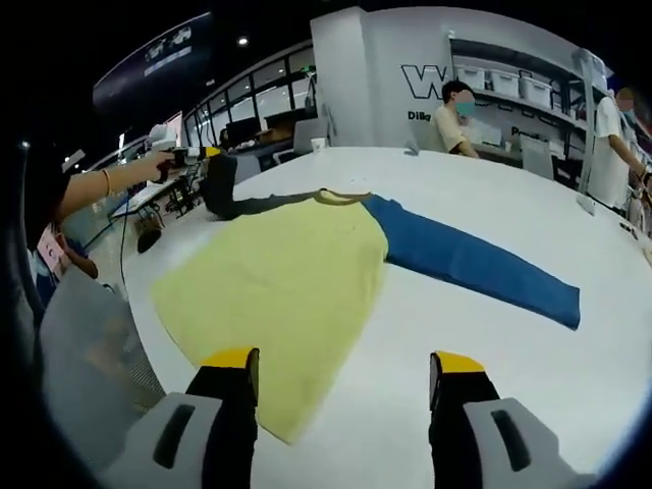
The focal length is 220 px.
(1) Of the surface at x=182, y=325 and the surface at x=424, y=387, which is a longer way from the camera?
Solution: surface at x=182, y=325
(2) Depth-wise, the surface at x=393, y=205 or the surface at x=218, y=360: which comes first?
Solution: surface at x=218, y=360
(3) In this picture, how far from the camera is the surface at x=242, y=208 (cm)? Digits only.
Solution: 51.2
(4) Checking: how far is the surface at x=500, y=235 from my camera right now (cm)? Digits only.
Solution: 29.8
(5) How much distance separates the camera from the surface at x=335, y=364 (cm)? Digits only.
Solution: 17.7
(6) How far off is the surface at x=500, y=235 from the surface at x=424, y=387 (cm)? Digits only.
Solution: 30.1
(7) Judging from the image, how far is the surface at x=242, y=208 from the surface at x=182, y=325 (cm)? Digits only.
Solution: 36.1
